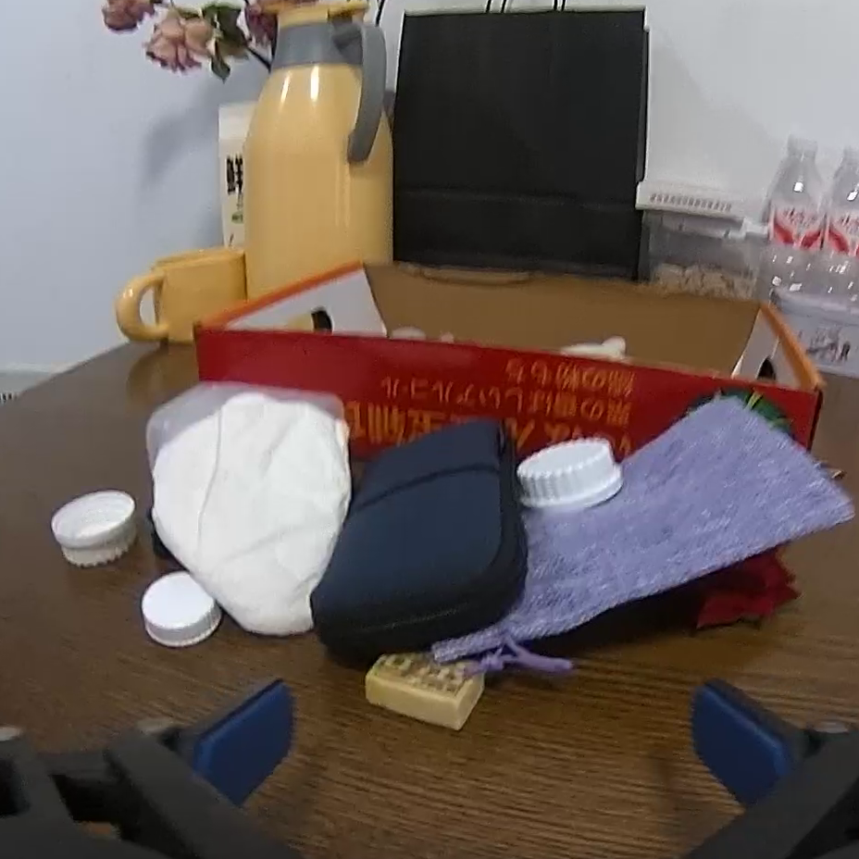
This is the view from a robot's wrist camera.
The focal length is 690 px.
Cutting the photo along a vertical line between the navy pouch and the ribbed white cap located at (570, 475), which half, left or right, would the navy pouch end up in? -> left
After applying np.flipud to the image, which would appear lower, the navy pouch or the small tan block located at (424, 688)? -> the navy pouch
